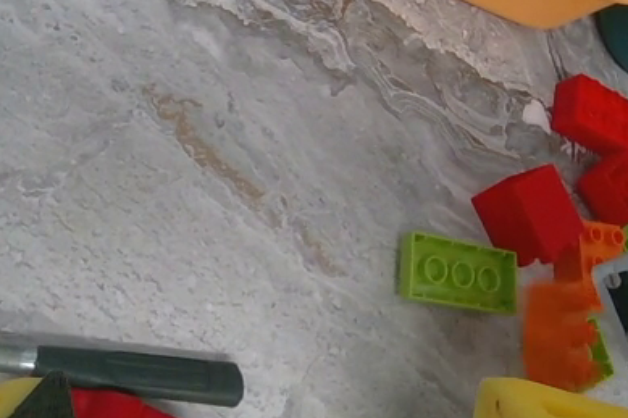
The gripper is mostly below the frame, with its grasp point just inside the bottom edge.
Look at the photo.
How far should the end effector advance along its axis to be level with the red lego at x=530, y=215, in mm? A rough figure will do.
201 mm in the pointing direction.
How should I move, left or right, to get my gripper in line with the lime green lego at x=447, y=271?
Right, that's it.
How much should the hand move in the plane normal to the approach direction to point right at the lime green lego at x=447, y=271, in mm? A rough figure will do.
Move 87 mm to the right and 102 mm down.
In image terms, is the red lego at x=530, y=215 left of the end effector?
No.
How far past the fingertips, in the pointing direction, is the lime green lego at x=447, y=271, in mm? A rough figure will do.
I'd say 187 mm.
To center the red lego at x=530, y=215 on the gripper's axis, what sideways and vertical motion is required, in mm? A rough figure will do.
The sideways and vertical offset from the gripper's axis to the red lego at x=530, y=215 is 128 mm to the right and 78 mm down.
